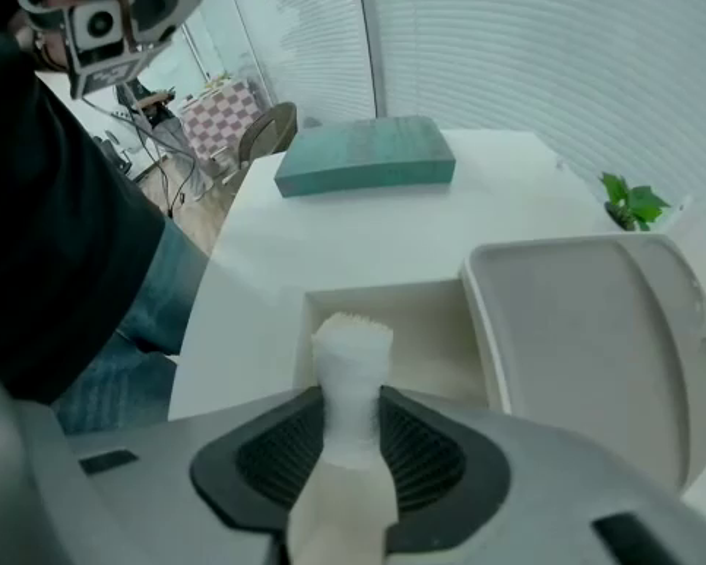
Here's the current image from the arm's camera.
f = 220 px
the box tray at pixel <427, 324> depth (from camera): 201 mm
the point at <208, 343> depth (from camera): 211 mm
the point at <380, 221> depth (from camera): 266 mm
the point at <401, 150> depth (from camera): 284 mm
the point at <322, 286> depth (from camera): 230 mm
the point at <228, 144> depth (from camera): 1720 mm
